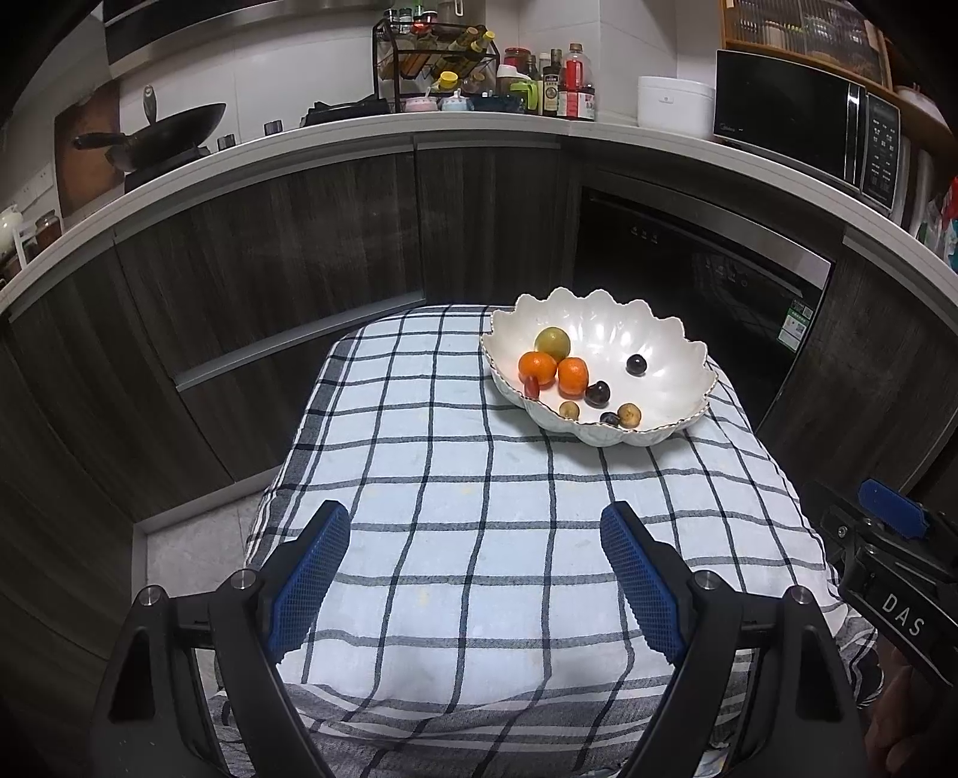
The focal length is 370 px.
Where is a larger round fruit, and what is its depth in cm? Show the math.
Location: (537, 365)
Edges: (518, 363), (555, 373)
Size in the image = √((555 − 518)² + (373 − 363)²) = 38 px
Real size ≈ 4.5 cm
Depth = focal length × real size / size in the image = 370 × 4.5 / 38 = 43.8 cm
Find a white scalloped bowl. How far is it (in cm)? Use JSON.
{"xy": [606, 330], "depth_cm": 50.4}
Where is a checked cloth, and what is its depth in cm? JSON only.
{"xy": [477, 641], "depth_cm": 23.4}
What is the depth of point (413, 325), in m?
0.562
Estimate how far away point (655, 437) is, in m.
0.322
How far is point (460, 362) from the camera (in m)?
0.492
